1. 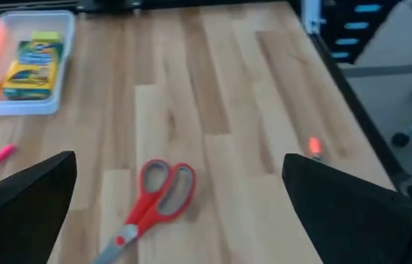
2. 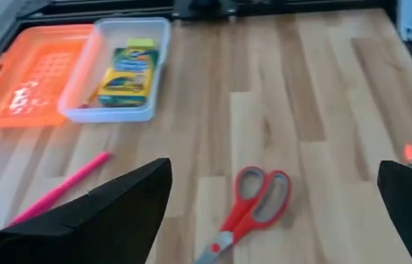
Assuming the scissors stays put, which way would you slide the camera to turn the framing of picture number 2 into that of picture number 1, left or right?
right
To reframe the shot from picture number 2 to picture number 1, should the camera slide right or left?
right
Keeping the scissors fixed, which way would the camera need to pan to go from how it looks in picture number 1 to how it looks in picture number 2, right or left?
left
